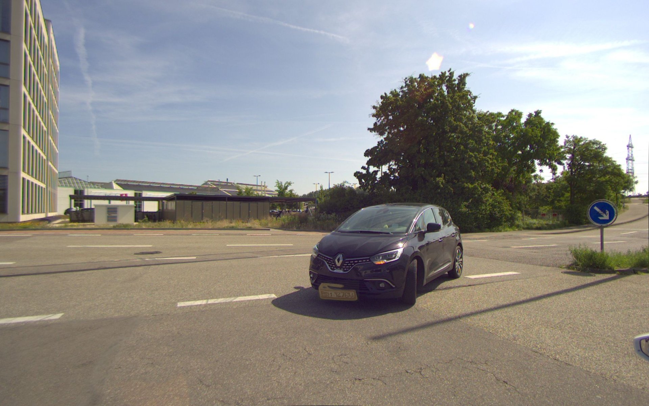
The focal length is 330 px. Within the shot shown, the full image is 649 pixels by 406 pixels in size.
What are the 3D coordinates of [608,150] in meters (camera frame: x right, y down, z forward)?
(30.86, -5.79, 36.42)

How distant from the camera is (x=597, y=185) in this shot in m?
39.2

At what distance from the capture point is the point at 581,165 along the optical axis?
1468 inches

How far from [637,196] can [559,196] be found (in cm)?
4663

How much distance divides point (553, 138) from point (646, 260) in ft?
109

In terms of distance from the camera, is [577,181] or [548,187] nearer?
[577,181]

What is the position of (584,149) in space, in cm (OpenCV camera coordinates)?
(2950, -620, 3811)

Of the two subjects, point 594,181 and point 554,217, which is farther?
point 594,181

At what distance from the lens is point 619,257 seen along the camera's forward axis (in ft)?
27.6

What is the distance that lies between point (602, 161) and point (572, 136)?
4.00m

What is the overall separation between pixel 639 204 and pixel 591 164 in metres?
22.3

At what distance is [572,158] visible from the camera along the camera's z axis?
125 ft

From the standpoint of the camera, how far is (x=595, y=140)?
35942mm

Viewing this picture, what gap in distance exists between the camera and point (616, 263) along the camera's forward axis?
8.36 meters

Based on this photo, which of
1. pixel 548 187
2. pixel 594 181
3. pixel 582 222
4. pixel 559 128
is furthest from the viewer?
pixel 548 187

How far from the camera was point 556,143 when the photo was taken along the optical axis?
3667cm

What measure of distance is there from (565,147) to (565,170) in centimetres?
255

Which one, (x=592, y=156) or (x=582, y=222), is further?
(x=592, y=156)

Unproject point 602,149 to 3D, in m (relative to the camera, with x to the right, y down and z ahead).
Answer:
(29.39, -5.76, 35.54)

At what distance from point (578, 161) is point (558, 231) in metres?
26.8

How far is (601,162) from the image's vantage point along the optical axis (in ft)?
116

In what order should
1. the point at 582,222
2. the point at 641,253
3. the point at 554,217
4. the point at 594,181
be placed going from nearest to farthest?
the point at 641,253 < the point at 582,222 < the point at 554,217 < the point at 594,181

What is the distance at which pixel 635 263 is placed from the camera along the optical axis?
8091 mm
